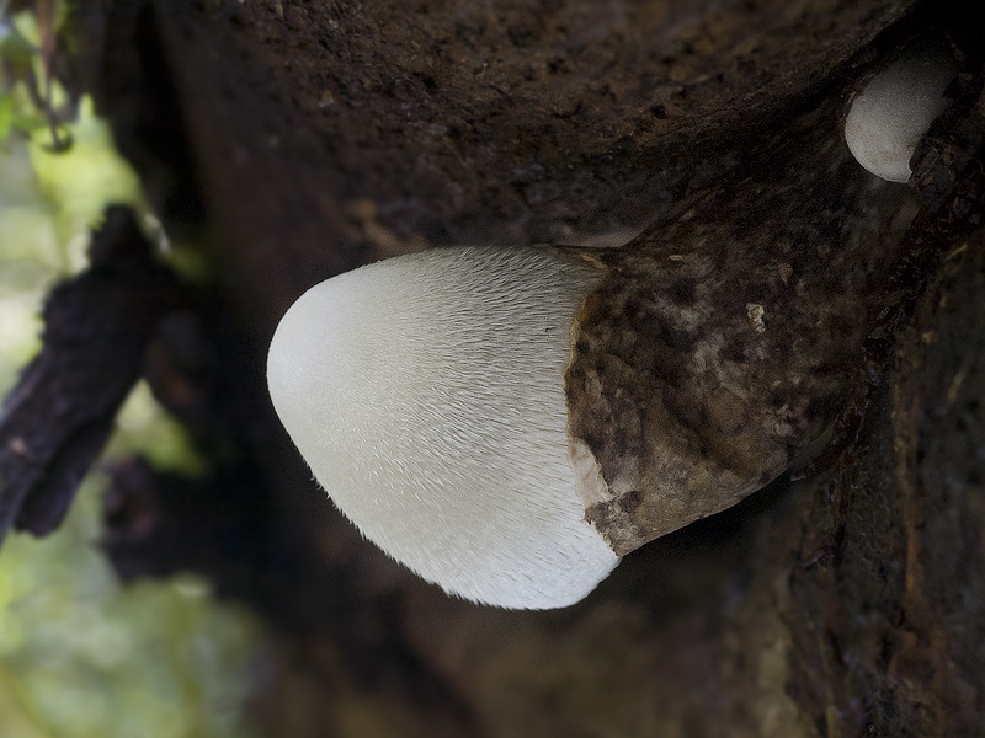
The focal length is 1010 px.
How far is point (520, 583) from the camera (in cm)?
14.1
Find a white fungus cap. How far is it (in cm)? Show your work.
Pixel: (447, 417)
Opposite edges: (371, 267), (546, 607)
Span in the image = sqrt((546 - 371)**2 + (607 - 267)**2) = 382 px
Physical span ~ 5.0 cm
Distance from the camera = focal length * physical span / span in the image = 1010 * 5.0 / 382 = 13.2 cm
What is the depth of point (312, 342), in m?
0.128
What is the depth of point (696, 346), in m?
0.132
